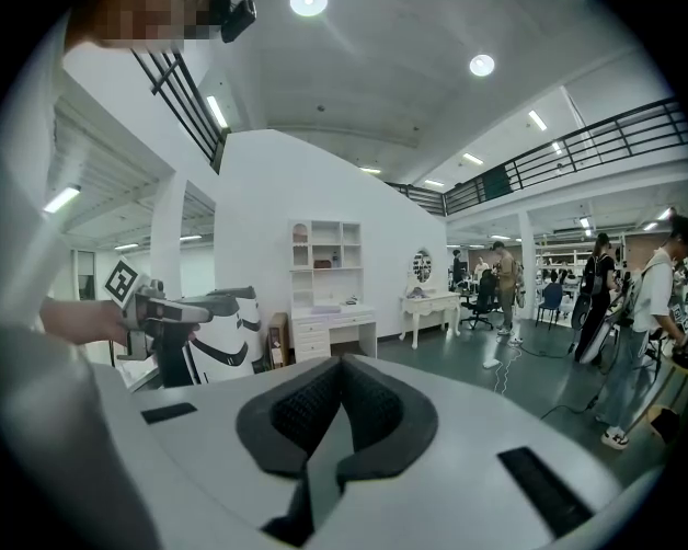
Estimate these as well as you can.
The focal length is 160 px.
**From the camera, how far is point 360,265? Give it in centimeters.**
~229.1 cm

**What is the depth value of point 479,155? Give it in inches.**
~173.2 in

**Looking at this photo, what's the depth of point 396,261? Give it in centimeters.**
~261.3 cm

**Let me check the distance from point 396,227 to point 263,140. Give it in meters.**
~2.613 m

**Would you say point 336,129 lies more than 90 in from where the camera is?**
yes

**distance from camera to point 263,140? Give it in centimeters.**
~207.5 cm

